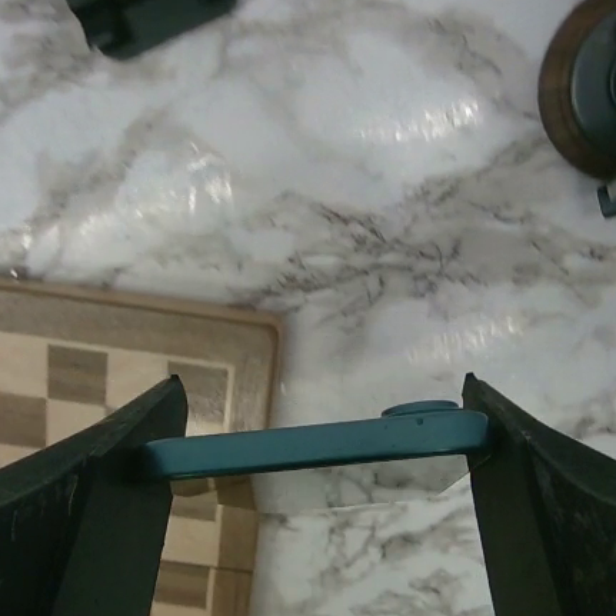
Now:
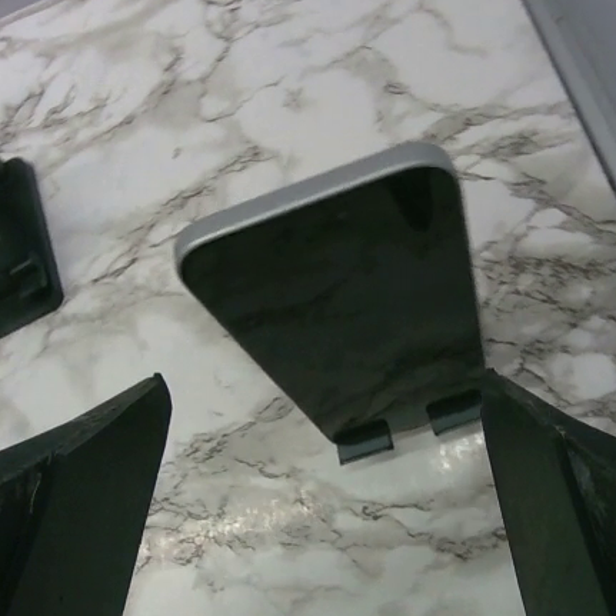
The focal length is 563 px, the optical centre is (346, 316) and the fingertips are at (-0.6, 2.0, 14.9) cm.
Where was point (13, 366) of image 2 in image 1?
[183, 86]
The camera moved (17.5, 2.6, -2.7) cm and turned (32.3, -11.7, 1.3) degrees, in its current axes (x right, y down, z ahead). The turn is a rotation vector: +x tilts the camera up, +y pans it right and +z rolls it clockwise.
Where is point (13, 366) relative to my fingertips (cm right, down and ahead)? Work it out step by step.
In image 1: (183, 86)
Lens distortion: small
Corrected for the turn = (183, 86) rotated by (-32.3, 11.7, -1.3) degrees = (310, 421)
Shift in x = 310 - 13 = 297 px
Pixels from centre = 310 - 346 = -36 px
Depth = (focal length · move right - pixels from centre · move ahead) / shift = (563 · 17.5 - (-36) · (-2.7)) / 297 = (9852.5 - 97.2) / 297 = 9755.3 / 297 = 32.8 cm
Right of the camera ≈ -19.6 cm
Down from the camera ≈ 3.0 cm
From the fingertips = (right, down, depth) - fingertips = (-19.6, 3.0, 32.8) - (-0.6, 2.0, 14.9) = (-19.0, 1.0, 17.9) cm
Would the fingertips close on that exact spot? no
